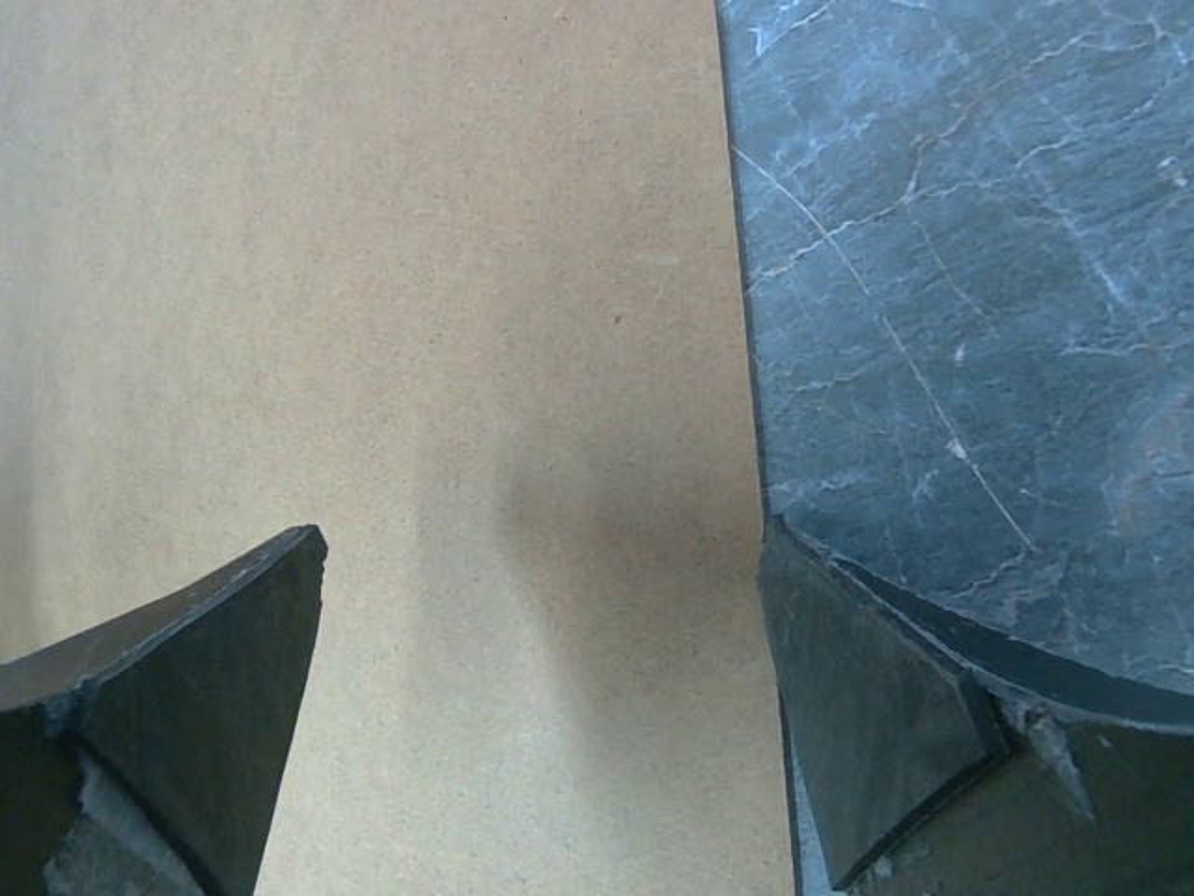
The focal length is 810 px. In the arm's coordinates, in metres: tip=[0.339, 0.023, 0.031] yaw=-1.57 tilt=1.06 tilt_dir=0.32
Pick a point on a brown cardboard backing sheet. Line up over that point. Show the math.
Brown cardboard backing sheet: pixel (329, 271)
Spot straight below the gripper: (598, 539)
Error right in the picture ≈ -0.079 m
Error up in the picture ≈ 0.070 m
Picture right, in the arm's axes = (cos(yaw), sin(yaw)) = (cos(-1.57), sin(-1.57)) = (0.001, -1.000)
Picture up, in the arm's axes = (-sin(yaw), cos(yaw)) = (1.000, 0.001)
Move = error right × picture right + error up × picture up = -0.079 × (0.001, -1.000) + 0.070 × (1.000, 0.001) = (0.070, 0.079) m
New position = tip + move = (0.339, 0.023) + (0.070, 0.079) = (0.409, 0.102) m
Distance to move = √(0.070² + 0.079²) = 0.106 m
Already lined up (within 0.02 m)? 0.106 ≥ 0.02, so no
